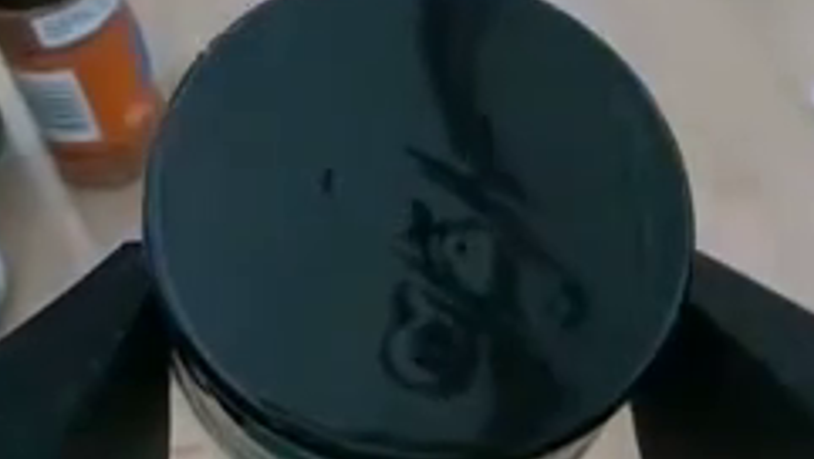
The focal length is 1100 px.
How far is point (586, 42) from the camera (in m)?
0.088
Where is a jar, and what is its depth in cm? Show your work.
Position in the image: (417, 244)
Edges: (146, 231), (694, 231)
Size in pixels = 694 - 146 = 548 px
Physical size: about 4.0 cm
Depth = focal length * physical size / size in pixels = 1100 * 4.0 / 548 = 8.0 cm
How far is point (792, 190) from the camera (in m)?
0.335
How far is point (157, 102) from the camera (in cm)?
36.9
